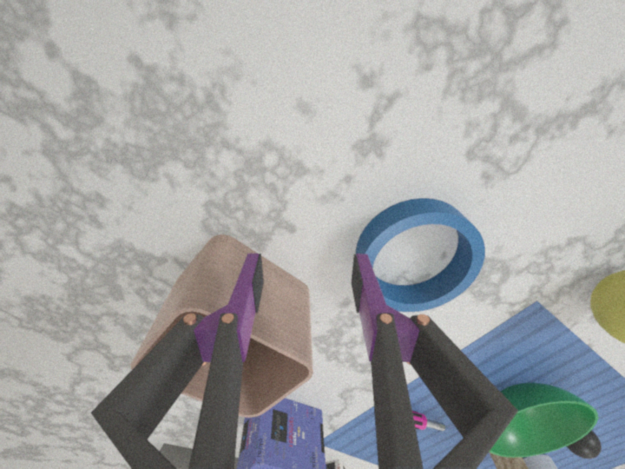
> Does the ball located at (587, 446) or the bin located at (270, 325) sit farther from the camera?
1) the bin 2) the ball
2
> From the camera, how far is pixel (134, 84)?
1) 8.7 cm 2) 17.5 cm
2
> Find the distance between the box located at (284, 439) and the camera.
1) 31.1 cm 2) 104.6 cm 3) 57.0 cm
1
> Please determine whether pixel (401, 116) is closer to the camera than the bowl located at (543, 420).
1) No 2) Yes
2
